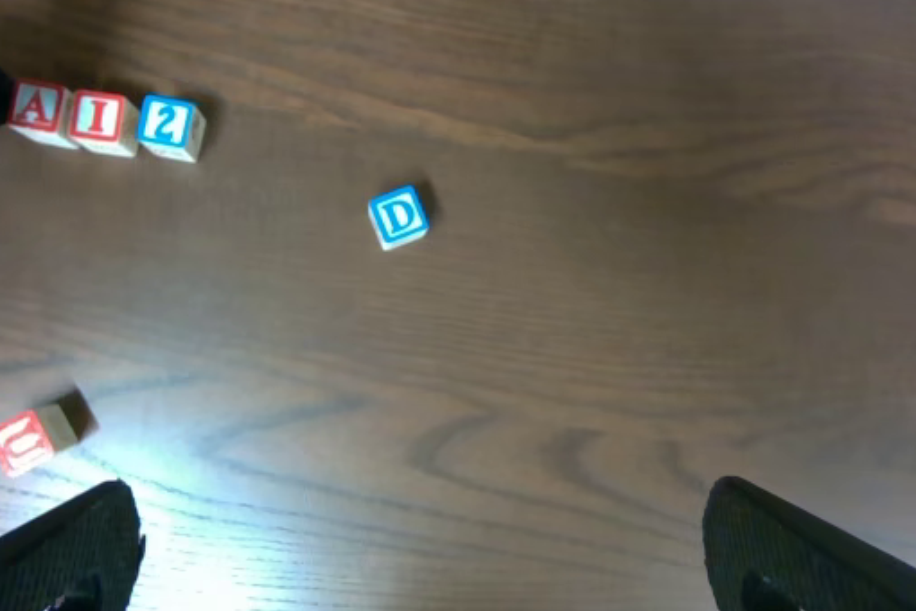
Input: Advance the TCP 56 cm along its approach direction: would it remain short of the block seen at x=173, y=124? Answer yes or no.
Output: no
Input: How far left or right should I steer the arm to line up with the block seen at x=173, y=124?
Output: 14.8 cm left
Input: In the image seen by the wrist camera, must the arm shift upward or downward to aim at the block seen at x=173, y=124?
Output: up
